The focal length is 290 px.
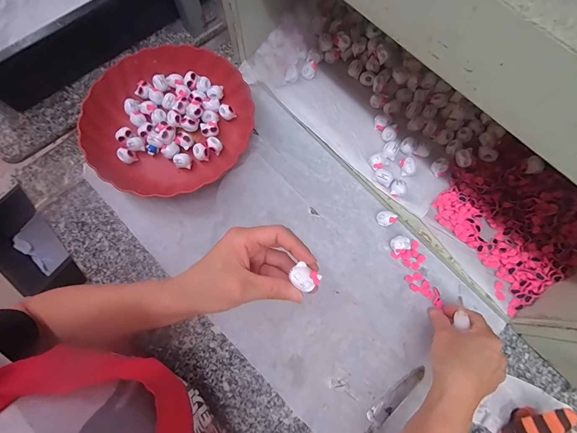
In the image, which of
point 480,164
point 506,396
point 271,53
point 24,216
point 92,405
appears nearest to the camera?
point 92,405

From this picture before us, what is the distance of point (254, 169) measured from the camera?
432 millimetres

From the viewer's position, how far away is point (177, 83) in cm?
46.1

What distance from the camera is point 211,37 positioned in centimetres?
51.9

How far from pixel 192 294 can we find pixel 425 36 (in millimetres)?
267

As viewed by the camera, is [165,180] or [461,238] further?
[165,180]

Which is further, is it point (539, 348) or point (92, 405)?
point (539, 348)

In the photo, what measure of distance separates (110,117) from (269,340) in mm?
407

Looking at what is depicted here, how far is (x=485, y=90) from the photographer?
0.199 metres

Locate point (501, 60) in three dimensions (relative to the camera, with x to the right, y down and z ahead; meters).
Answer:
(0.134, -0.098, 0.179)

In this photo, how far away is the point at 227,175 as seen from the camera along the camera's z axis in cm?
42.8

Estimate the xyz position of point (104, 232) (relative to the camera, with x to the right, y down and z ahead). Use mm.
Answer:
(-267, 23, 416)

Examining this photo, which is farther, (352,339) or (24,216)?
(24,216)

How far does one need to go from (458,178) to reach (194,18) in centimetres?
50.0

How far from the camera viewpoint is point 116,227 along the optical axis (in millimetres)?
419

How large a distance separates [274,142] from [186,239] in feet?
0.652

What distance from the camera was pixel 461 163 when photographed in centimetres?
41.0

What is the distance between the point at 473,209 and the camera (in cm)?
40.2

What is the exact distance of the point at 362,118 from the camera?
0.451 metres

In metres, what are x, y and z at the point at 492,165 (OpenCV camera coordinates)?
(0.297, -0.074, 0.417)

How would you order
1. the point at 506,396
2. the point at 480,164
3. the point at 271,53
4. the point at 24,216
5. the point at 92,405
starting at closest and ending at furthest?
1. the point at 92,405
2. the point at 506,396
3. the point at 480,164
4. the point at 271,53
5. the point at 24,216

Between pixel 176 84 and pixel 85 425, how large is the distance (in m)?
0.445

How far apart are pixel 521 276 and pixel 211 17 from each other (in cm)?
63.9
